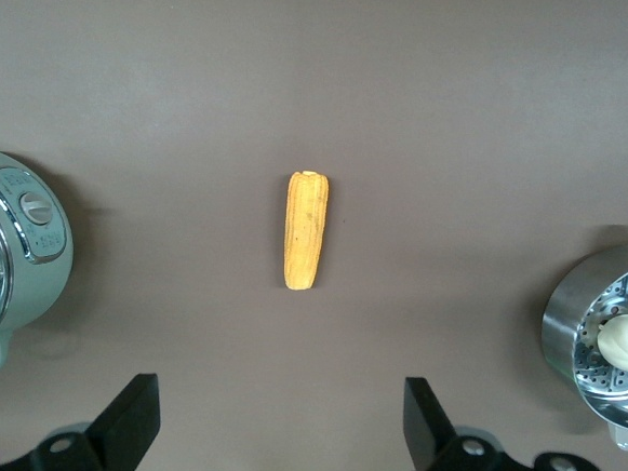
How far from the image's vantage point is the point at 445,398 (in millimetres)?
612

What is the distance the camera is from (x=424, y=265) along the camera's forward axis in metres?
0.578

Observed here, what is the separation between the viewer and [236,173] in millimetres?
557

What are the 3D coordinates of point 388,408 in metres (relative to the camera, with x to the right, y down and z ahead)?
(0.110, 0.256, 0.616)

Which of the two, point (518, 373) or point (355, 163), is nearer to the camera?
point (355, 163)

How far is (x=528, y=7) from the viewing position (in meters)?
0.517

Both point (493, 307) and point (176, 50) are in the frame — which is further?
point (493, 307)

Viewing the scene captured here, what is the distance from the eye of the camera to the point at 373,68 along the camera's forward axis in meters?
0.531

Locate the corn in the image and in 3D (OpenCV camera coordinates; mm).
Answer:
[307,230], at (-8, -6, 530)

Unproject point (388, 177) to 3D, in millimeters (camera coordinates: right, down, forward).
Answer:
(99, -77, 557)

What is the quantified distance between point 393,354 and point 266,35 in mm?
466

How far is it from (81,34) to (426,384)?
1.950ft

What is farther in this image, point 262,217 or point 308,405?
point 308,405

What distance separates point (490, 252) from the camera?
574 millimetres

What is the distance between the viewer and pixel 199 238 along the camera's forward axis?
1.880 feet

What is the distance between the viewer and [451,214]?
0.565 metres

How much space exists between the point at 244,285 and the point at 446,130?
34.3 cm

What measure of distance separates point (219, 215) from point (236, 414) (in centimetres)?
29.8
